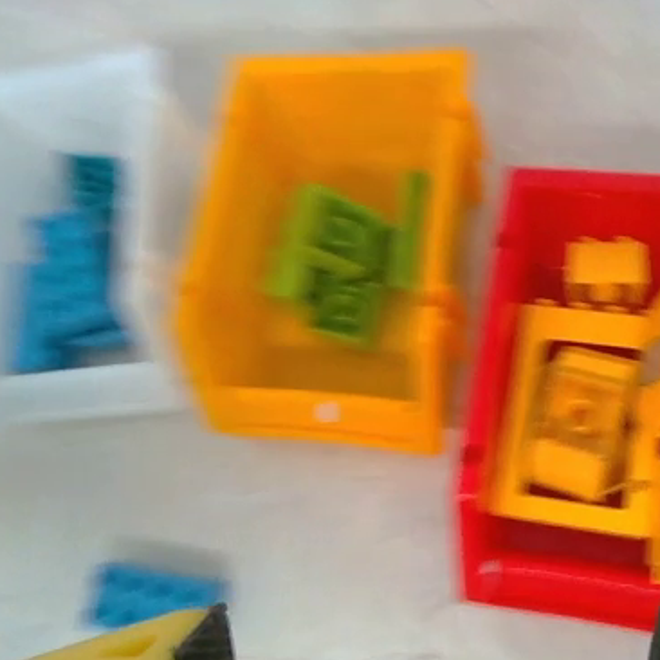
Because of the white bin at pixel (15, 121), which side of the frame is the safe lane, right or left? Right
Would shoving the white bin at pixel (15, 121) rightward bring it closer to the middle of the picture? Yes
